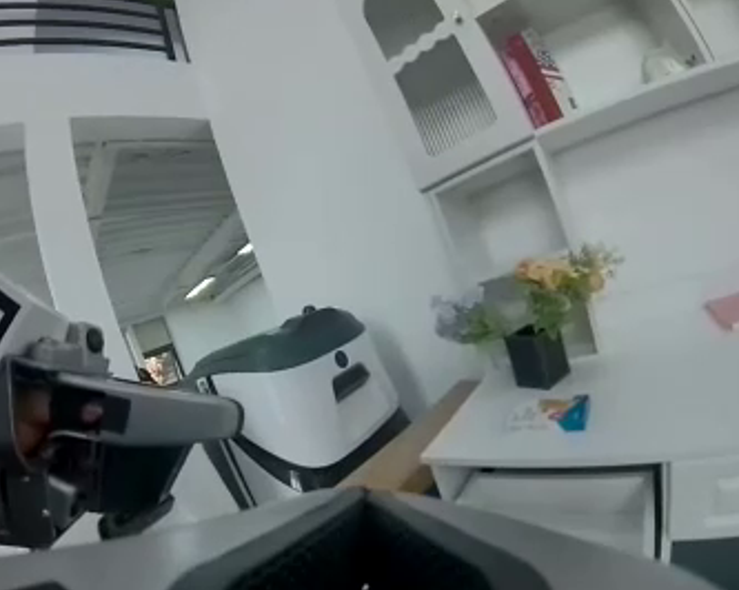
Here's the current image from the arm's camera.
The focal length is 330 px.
The distance of the drawer at (558, 511) from the packet at (549, 415) is about 22 centimeters.
The distance between the lens and the spot at (129, 214) is 267 centimeters.
Relative to the camera, the packet at (549, 415) sits at a depth of 49 centimeters.
The distance from the camera to the spot at (575, 347) comes out to 69 centimeters.
The z-distance from the camera to the drawer at (558, 511) is 50 centimeters.
In the real scene, the spot at (500, 355) and the spot at (575, 347) are separated by 21 centimeters, point to point.
